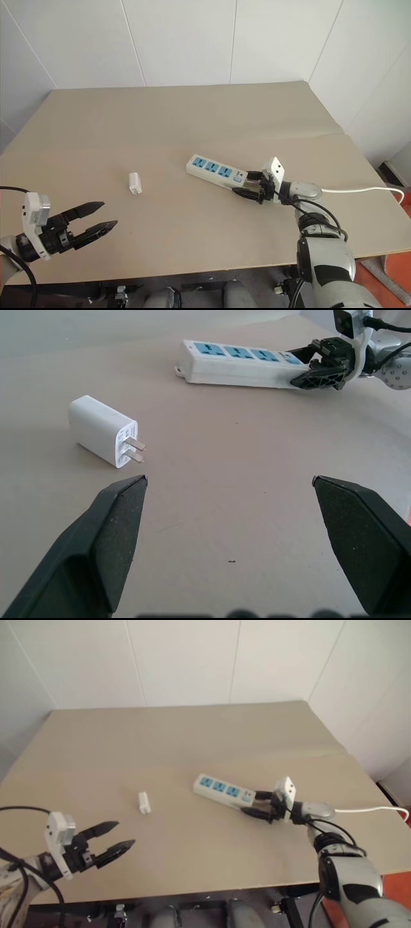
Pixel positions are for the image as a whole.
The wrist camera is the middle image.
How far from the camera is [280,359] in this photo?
0.35 metres

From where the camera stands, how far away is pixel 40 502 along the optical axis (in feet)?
0.59

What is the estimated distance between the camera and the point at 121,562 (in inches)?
2.93

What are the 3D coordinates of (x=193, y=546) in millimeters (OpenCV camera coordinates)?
(-9, 58, 181)

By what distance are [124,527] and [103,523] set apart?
0.01 meters

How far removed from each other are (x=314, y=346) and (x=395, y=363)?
0.371 feet

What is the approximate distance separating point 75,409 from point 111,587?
16.2cm

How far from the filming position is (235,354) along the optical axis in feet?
1.08

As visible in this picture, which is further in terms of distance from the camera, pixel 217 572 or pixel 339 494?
pixel 217 572

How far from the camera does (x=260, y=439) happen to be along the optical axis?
28.7 cm

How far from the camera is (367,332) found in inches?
13.15

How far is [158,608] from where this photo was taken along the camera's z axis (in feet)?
0.48

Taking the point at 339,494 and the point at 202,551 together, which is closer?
the point at 339,494

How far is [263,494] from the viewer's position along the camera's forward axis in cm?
23.0

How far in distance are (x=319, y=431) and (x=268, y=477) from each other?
0.451ft

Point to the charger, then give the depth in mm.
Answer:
(103, 440), 192 mm

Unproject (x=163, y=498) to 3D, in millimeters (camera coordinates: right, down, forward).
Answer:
(-33, 27, 203)

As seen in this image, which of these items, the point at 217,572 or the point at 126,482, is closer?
the point at 126,482
